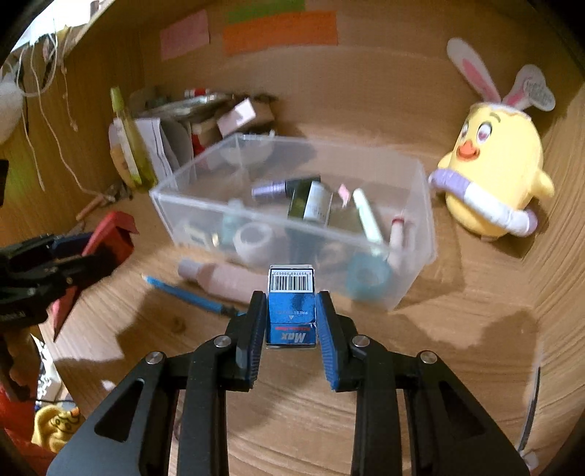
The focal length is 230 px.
Please report the distance between the lens and the spot at column 188, row 252.

Close to 24.4 centimetres.

Please report the distance between the lens and the spot at column 241, row 356.

Close to 7.2 centimetres.

Please report the distance between the lens and the spot at column 395, row 267.

Close to 13.8 centimetres.

Please report the distance between the lens and the spot at column 436, row 259.

Close to 21.0 centimetres.

Please report the distance between the lens and the spot at column 234, row 113.

Close to 31.2 centimetres.

Please report the distance between the lens and the spot at column 377, row 363.

Close to 6.5 centimetres.

What depth does the camera see the spot at column 270, row 186 at?

Around 27.9 centimetres.

